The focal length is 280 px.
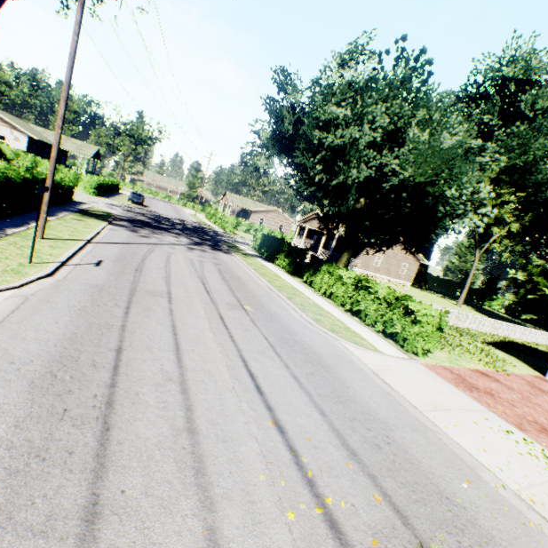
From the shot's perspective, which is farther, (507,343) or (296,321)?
(507,343)

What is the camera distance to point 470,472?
546 centimetres

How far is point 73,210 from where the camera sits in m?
19.3

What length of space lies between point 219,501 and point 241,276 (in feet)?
41.8

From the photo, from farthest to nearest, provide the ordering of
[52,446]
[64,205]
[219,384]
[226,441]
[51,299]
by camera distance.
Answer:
1. [64,205]
2. [51,299]
3. [219,384]
4. [226,441]
5. [52,446]

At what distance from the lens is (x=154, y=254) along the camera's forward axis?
14.6 meters

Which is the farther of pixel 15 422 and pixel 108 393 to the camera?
pixel 108 393

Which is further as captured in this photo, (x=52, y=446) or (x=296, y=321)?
(x=296, y=321)

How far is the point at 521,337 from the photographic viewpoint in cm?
2628

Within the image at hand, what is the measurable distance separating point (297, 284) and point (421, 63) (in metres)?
12.5

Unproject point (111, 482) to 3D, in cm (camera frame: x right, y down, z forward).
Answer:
(-187, 240, 329)

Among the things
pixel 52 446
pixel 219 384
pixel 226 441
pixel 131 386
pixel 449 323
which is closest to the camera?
pixel 52 446

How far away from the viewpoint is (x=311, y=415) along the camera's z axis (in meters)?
5.67

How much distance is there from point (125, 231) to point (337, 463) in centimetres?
1822

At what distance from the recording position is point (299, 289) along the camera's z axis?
16.8m

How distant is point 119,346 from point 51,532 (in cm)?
349

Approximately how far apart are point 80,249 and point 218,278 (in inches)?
230

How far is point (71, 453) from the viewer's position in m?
3.47

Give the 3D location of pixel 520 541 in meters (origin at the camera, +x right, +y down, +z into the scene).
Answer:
(3.67, 3.98, 4.28)

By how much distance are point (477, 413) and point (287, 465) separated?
6.80m

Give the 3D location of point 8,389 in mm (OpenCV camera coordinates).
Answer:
(-3765, 1636, 4045)

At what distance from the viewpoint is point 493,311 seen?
54824 mm

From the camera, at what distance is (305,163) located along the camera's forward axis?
582 inches
